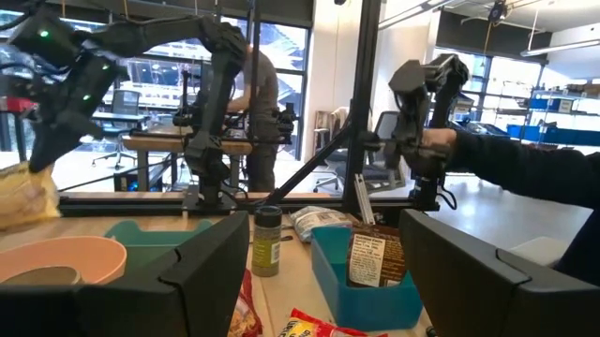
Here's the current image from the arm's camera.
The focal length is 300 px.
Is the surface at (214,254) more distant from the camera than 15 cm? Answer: no
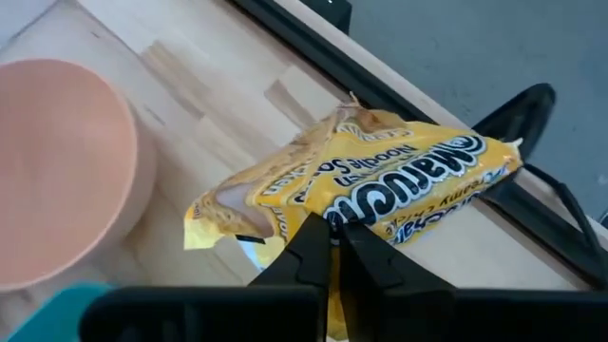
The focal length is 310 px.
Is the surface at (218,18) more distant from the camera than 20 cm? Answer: yes
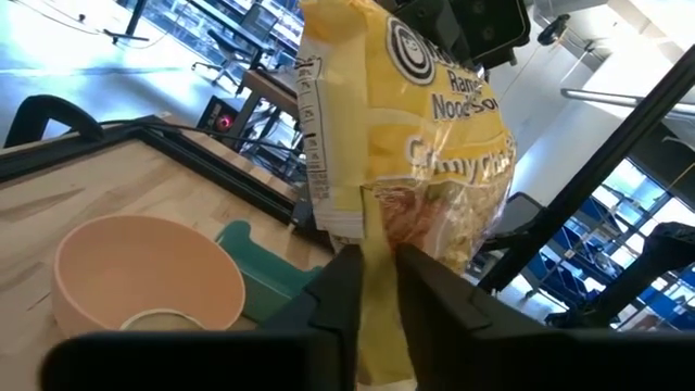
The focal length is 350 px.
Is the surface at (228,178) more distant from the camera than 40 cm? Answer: yes
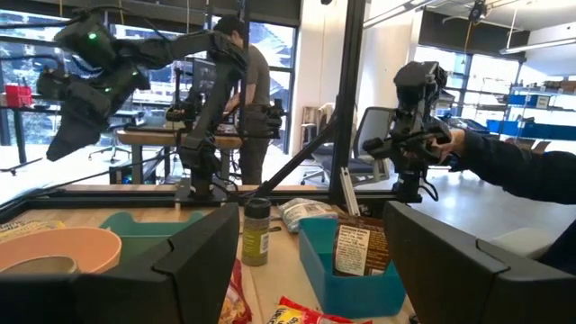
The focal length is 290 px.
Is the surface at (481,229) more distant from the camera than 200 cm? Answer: yes
